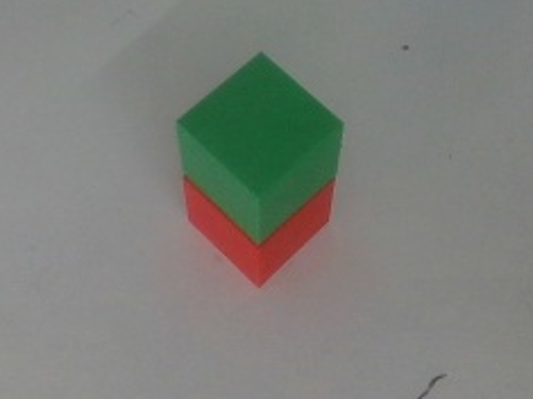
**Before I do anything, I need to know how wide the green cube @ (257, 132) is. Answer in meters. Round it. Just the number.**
0.06

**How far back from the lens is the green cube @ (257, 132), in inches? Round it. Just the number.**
16

